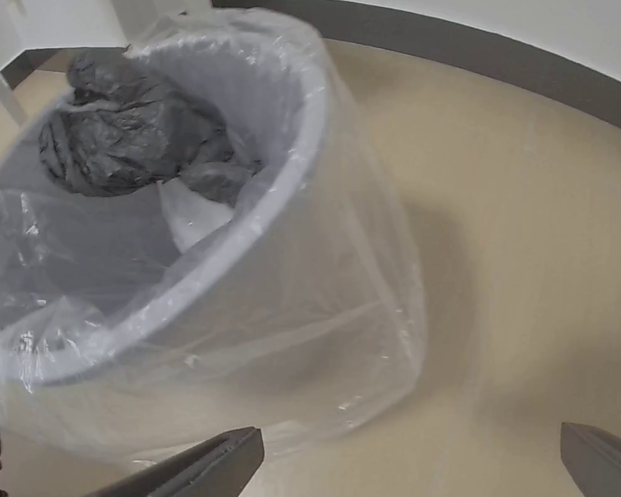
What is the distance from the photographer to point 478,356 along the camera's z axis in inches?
11.30

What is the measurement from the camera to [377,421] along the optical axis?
0.274 metres

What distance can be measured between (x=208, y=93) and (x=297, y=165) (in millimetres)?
147

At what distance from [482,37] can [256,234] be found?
25.63 inches

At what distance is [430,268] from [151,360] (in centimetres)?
31.1

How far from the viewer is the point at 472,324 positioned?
12.07 inches

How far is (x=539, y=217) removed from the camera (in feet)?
1.187

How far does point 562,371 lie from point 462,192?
261 millimetres

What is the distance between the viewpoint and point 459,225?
0.376 meters

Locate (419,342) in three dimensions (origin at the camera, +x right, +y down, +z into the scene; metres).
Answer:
(0.108, 0.096, 0.307)

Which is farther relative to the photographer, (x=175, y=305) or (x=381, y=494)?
(x=381, y=494)

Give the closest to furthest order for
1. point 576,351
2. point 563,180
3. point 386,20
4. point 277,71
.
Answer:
point 277,71
point 576,351
point 563,180
point 386,20

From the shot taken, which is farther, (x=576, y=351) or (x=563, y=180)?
(x=563, y=180)

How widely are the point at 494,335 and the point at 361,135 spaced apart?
0.348 meters

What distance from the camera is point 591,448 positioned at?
5.4 cm

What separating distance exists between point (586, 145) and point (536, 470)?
534 mm

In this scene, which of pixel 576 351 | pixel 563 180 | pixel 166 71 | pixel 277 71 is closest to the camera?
pixel 277 71

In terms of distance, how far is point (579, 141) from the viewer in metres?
0.430

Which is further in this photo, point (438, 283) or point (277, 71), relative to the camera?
point (438, 283)

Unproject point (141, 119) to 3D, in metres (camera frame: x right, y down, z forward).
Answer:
(-0.103, -0.075, 0.186)

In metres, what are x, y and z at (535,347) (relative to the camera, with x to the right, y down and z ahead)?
(0.233, 0.106, 0.277)

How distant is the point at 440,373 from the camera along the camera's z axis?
287 mm

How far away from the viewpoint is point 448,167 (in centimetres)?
43.1
